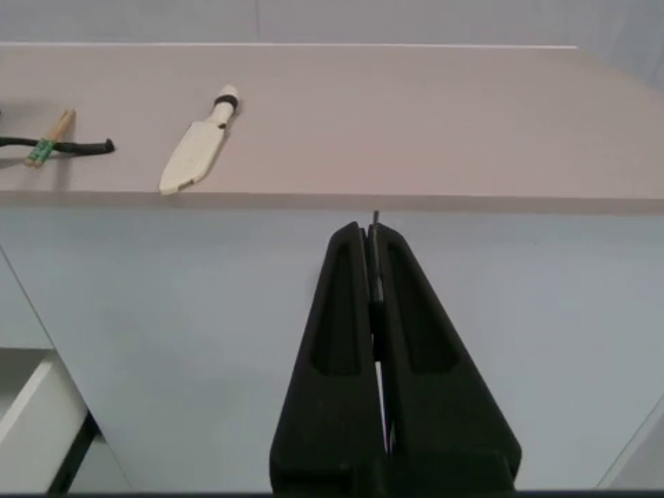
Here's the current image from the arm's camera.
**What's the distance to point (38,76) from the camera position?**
637 mm or so.

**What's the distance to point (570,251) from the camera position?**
447 mm or so.

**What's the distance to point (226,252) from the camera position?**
491 mm or so.

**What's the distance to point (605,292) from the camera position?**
483 mm or so.

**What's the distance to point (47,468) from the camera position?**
591 mm or so.

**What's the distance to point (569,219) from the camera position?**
423 mm or so.

